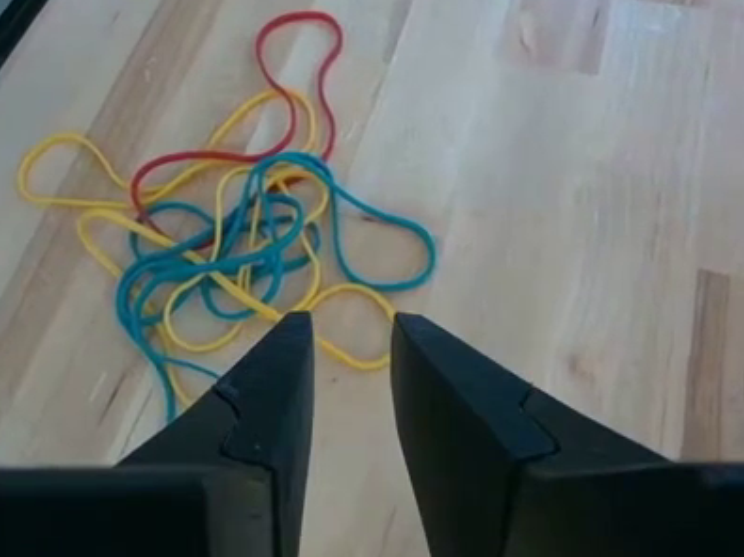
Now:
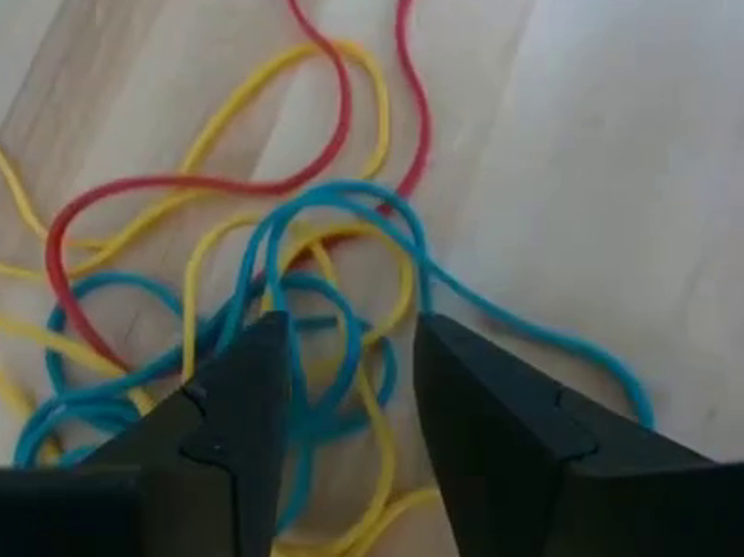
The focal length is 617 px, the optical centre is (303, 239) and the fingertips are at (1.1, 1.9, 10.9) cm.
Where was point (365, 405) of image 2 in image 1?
[308, 252]
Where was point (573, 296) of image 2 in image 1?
[403, 201]
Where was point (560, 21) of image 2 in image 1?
[398, 84]
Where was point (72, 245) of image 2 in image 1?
[143, 189]
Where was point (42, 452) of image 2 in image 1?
[132, 290]
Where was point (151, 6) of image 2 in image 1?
[180, 71]
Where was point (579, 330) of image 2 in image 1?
[406, 214]
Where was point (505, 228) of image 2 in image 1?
[372, 172]
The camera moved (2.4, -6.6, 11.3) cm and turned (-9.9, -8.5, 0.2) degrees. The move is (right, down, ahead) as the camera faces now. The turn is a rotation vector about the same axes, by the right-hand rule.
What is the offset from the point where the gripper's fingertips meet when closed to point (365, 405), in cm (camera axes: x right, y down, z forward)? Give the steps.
Same point in image 1: (308, 252)
Lens distortion: small
Without the rotation = (308, 252) rotated by (9.9, 8.5, -0.2) degrees = (401, 144)
Shift in y = 144 - 405 = -261 px
Pixels from centre = 144 - 239 = -95 px
Depth = (focal length * move down - pixels from centre * move ahead) / shift = (617 * (-6.6) - (-95) * 11.3) / (-261) = (-4072.2 - (-1073.5)) / (-261) = -2998.7 / (-261) = 11.5 cm
Right of the camera = (x - centre x) * depth / focal length = (365 - 303) * 11.5 / 617 = 1.2 cm
Down from the camera = (y - centre y) * depth / focal length = (405 - 239) * 11.5 / 617 = 3.1 cm
From the fingertips = (right, down, depth) - fingertips = (1.2, 3.1, 11.5) - (1.1, 1.9, 10.9) = (0.1, 1.2, 0.6) cm
Between the fingers? maybe
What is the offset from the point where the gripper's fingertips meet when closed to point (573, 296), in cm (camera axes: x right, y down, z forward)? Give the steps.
Same point in image 1: (403, 201)
Lens distortion: small
Without the rotation = (403, 201) rotated by (9.9, 8.5, -0.2) degrees = (504, 88)
Shift in y = 88 - 296 = -208 px
Pixels from centre = 88 - 239 = -151 px
Depth = (focal length * move down - pixels from centre * move ahead) / shift = (617 * (-6.6) - (-151) * 11.3) / (-208) = (-4072.2 - (-1706.3)) / (-208) = -2365.9 / (-208) = 11.4 cm
Right of the camera = (x - centre x) * depth / focal length = (573 - 303) * 11.4 / 617 = 5.0 cm
Down from the camera = (y - centre y) * depth / focal length = (296 - 239) * 11.4 / 617 = 1.1 cm
From the fingertips = (right, down, depth) - fingertips = (5.0, 1.1, 11.4) - (1.1, 1.9, 10.9) = (3.9, -0.8, 0.5) cm
Between the fingers? maybe
